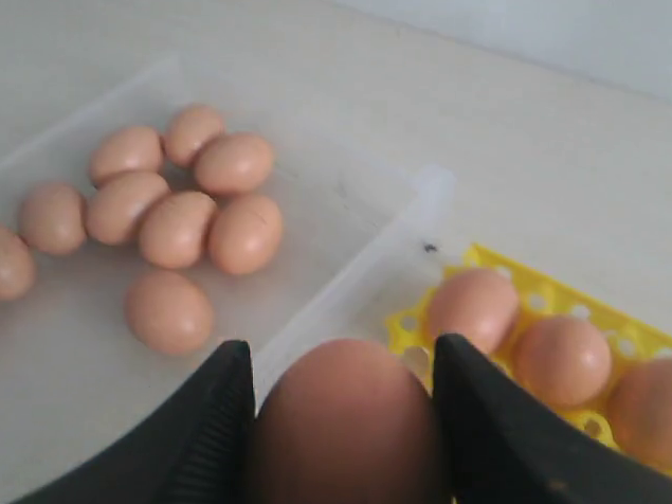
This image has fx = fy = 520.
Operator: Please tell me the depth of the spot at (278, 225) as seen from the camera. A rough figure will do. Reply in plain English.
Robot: The z-distance from the camera to the spot at (278, 225) is 328 millimeters.
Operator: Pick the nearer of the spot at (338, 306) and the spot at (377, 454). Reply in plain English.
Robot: Of the spot at (338, 306) and the spot at (377, 454), the shallower in depth is the spot at (377, 454).
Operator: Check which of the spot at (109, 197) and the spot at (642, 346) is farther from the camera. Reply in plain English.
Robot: Comparing the spot at (109, 197) with the spot at (642, 346), the object at greater depth is the spot at (109, 197).
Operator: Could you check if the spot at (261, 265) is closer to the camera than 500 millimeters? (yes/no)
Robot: Yes
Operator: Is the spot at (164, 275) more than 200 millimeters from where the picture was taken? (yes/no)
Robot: Yes
